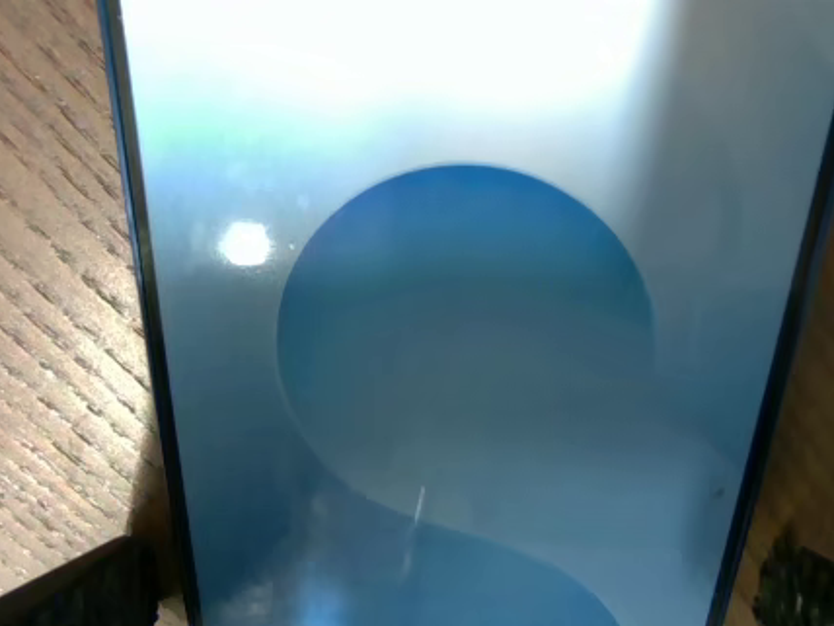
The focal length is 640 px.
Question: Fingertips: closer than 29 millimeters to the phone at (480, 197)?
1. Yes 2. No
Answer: 2

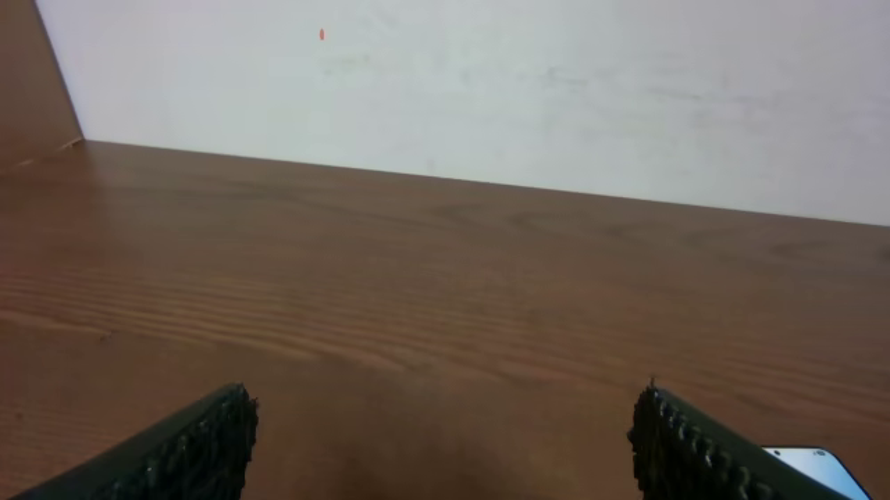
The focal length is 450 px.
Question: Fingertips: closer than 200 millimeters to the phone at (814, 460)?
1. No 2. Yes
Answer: 1

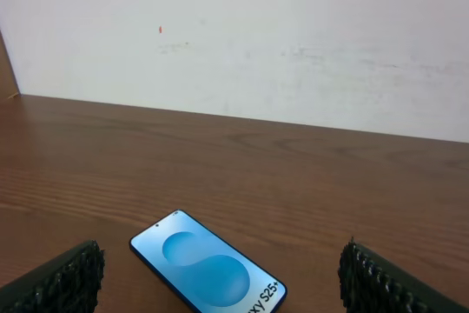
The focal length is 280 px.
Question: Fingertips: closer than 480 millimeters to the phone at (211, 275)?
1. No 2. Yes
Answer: 2

